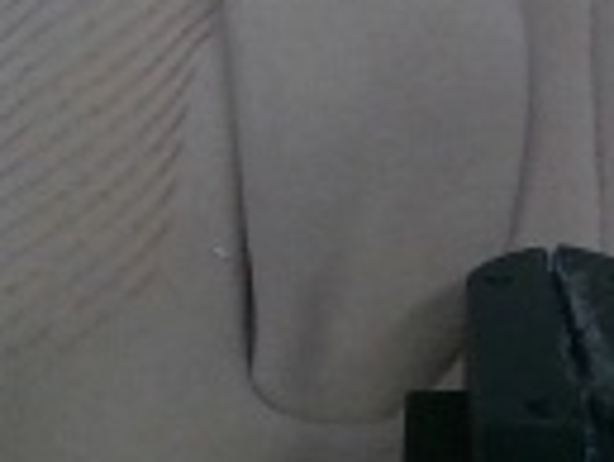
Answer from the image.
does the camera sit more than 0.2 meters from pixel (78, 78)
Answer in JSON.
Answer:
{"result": false}
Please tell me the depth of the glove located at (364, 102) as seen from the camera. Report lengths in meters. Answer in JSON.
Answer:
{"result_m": 0.109}
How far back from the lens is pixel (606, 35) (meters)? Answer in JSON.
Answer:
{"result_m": 0.120}
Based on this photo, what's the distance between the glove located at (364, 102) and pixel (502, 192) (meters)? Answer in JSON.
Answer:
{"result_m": 0.018}
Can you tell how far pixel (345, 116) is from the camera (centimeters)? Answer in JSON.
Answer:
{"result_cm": 10.8}
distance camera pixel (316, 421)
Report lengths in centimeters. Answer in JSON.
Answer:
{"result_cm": 9.5}
